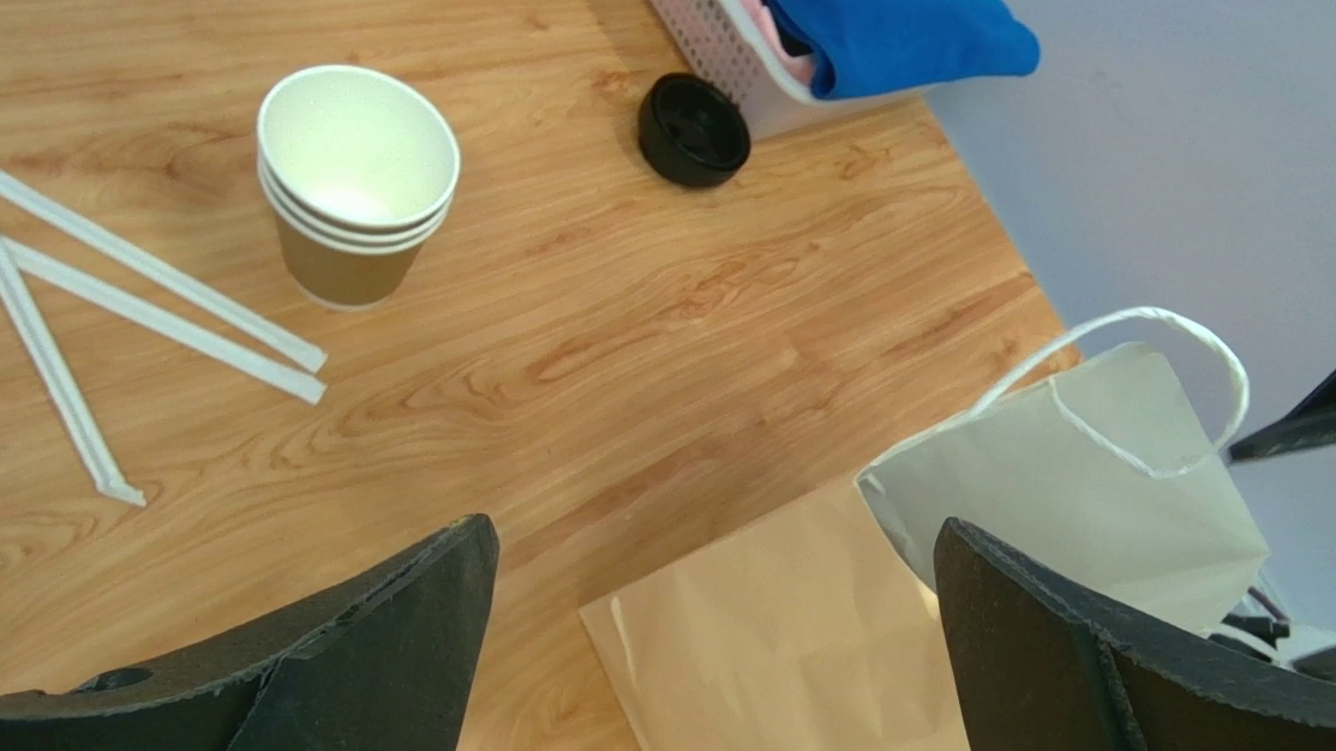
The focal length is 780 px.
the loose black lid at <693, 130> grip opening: 88 mm
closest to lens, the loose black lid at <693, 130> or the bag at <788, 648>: the bag
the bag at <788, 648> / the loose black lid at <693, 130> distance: 447 mm
